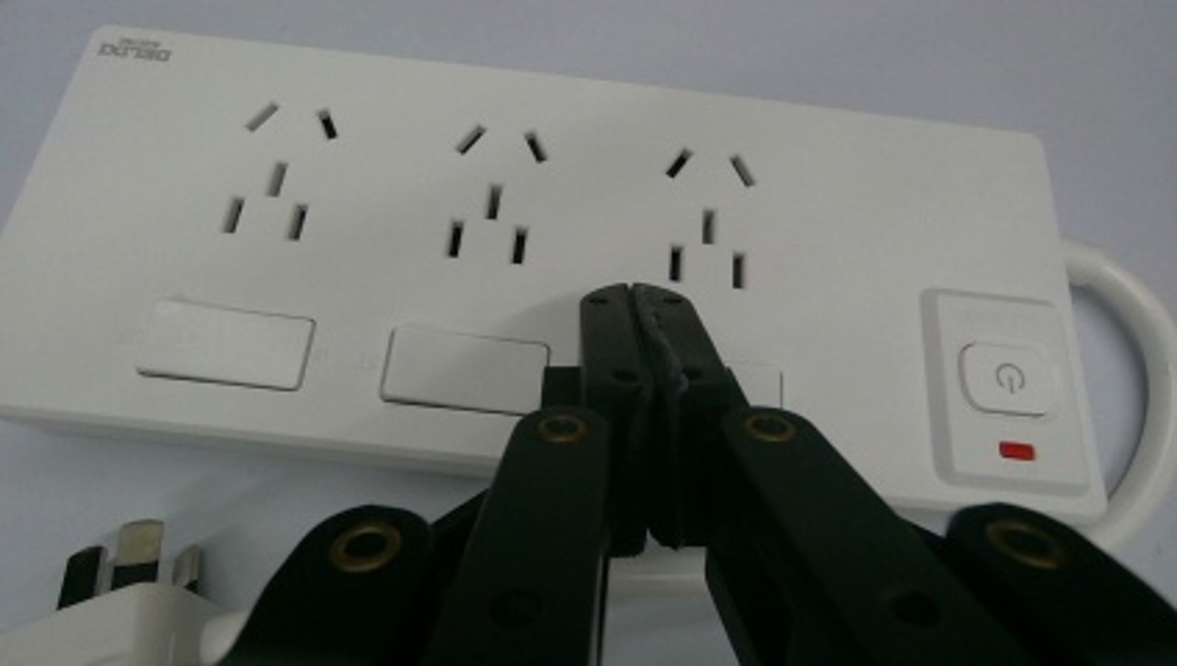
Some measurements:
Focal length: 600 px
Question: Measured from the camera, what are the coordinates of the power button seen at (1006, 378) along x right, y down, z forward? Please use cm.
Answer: (7.9, 0.9, 11.3)

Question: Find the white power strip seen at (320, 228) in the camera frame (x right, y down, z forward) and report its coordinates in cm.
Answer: (-5.3, -2.1, 11.8)

